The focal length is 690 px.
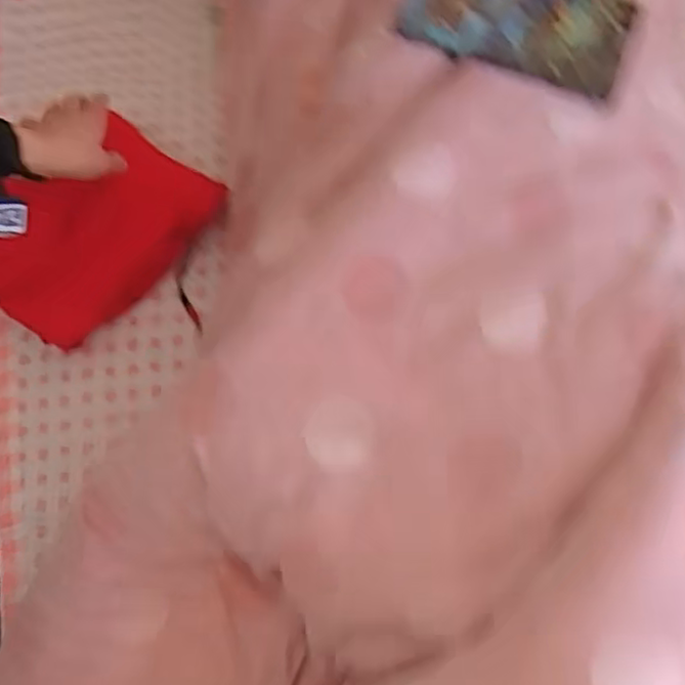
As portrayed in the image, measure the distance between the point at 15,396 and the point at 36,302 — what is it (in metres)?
0.108

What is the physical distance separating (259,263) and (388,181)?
0.425ft

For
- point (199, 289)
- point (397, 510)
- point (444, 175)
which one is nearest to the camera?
point (397, 510)

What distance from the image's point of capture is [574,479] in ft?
1.469

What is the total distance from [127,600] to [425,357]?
1.040 feet

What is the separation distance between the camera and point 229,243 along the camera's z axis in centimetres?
74.9

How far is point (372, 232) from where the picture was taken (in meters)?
0.531

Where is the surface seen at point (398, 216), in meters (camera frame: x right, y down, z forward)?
(0.044, -0.099, 0.536)

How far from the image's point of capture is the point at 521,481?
45.7 cm

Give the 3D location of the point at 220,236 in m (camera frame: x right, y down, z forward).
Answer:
(-0.136, -0.119, 0.765)

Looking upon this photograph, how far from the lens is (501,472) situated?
462 millimetres

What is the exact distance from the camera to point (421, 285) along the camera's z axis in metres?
0.516

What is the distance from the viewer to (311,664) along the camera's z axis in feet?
1.950

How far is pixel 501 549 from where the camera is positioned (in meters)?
0.446

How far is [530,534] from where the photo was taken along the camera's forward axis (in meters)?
0.442

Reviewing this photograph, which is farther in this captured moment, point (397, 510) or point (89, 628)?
point (89, 628)

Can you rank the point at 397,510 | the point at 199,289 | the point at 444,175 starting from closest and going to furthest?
the point at 397,510, the point at 444,175, the point at 199,289

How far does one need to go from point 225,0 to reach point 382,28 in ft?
0.825

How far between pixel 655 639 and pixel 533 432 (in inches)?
5.38

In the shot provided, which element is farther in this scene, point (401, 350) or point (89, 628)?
point (89, 628)

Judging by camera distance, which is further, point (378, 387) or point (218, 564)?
point (218, 564)

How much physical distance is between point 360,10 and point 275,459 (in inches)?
17.59

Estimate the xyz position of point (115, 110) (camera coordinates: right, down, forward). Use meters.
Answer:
(-0.266, -0.272, 0.793)
